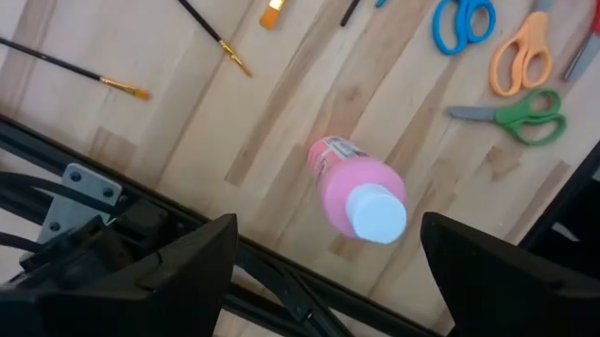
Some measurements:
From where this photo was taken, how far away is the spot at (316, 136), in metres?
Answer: 0.302 m
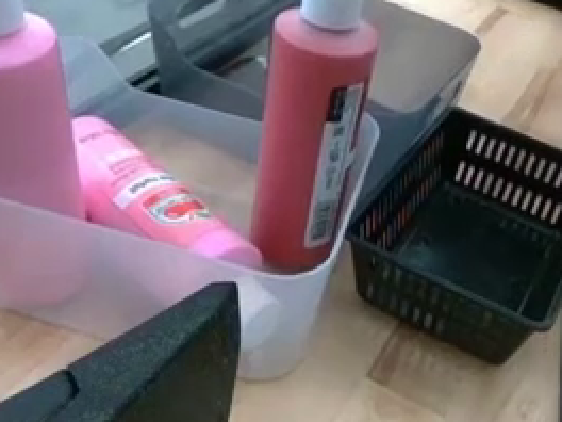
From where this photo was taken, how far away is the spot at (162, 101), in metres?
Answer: 0.424 m
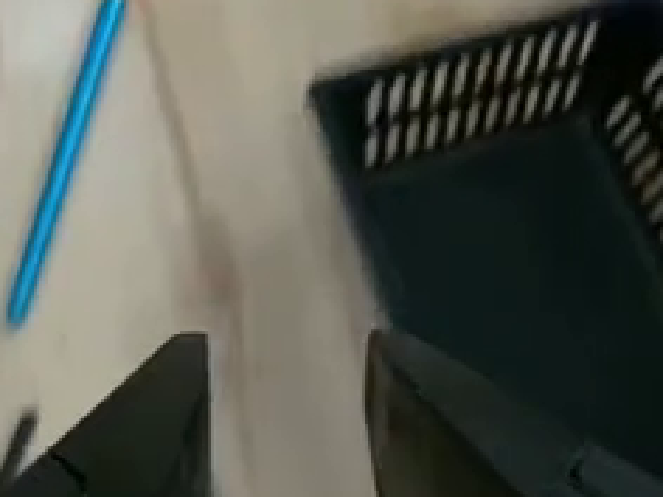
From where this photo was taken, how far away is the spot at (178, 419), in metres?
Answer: 0.080 m
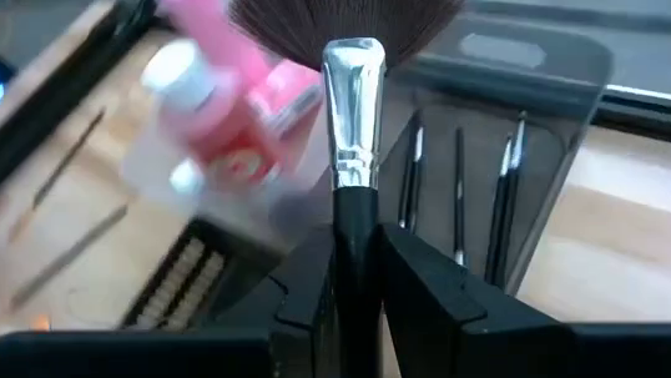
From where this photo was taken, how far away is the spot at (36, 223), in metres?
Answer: 0.417 m
